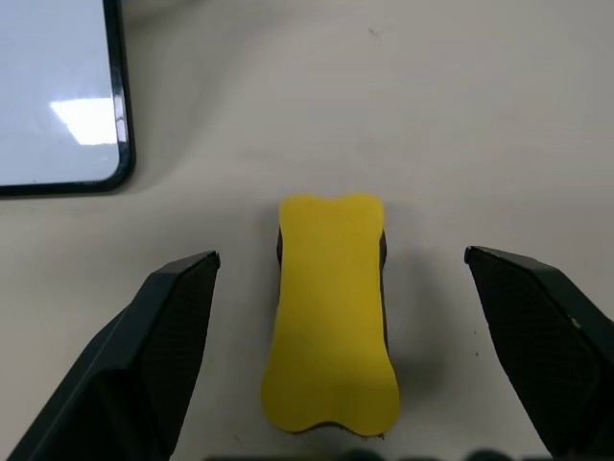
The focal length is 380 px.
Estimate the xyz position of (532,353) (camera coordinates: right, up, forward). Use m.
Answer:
(0.045, -0.024, 0.074)

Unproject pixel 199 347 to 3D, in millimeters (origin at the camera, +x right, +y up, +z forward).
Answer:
(-23, -27, 86)

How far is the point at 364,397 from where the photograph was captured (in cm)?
9.4

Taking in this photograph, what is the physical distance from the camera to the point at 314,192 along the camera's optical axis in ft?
0.429

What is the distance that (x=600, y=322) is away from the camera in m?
0.064

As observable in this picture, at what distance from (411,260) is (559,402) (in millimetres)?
60

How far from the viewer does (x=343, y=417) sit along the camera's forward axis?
0.093m

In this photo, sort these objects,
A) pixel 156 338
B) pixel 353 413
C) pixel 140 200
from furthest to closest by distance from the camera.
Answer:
pixel 140 200, pixel 353 413, pixel 156 338

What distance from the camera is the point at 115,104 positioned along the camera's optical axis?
11.8 cm

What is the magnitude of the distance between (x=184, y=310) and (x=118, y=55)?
87 mm

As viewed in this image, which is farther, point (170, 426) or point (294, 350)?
point (294, 350)

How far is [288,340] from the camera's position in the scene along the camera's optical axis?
98mm

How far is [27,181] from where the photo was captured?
0.392 ft

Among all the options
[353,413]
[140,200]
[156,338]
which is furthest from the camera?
[140,200]

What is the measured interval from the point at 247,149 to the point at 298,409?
3.37 inches

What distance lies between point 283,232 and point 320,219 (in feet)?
0.038

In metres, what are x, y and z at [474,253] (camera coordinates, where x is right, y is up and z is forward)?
(0.044, -0.006, 0.097)

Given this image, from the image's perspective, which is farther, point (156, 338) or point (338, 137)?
point (338, 137)

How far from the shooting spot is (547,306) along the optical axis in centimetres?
6.9

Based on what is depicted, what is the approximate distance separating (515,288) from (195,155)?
0.106 metres

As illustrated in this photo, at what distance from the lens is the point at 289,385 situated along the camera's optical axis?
0.095 meters

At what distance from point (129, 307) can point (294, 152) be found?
0.275ft
